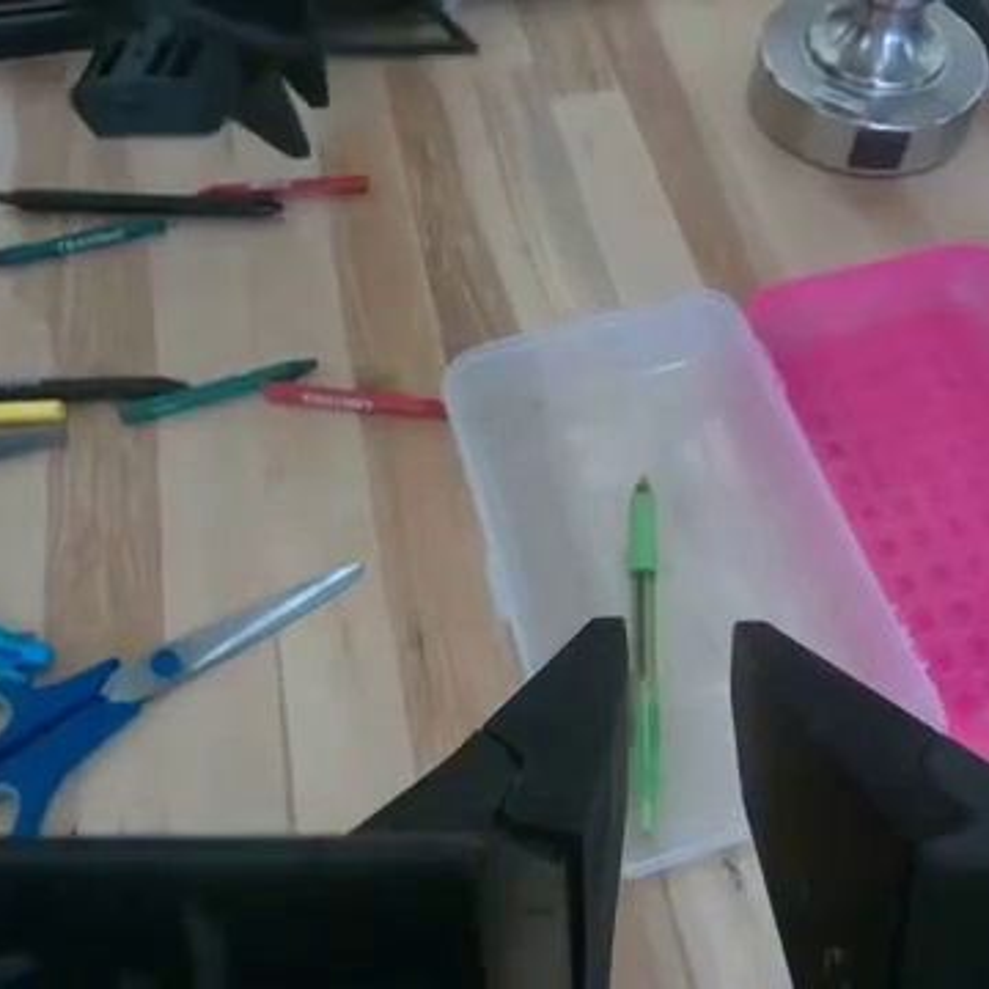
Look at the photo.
Operator: If the green pen near [644, 561] were pushed toward the left edge of the photo, would it get horizontally farther from the blue-handled scissors near [64, 715]?
A: no
B: yes
Robot: A
Operator: Scanning the image from right to left, is the green pen near [644, 561] passed before the black pen near [23, 388]?
A: yes
B: no
Robot: A
Operator: Which side, left or right, should the arm veer to deliberately nudge the blue-handled scissors near [64, 715]?
A: right
B: left
Robot: B
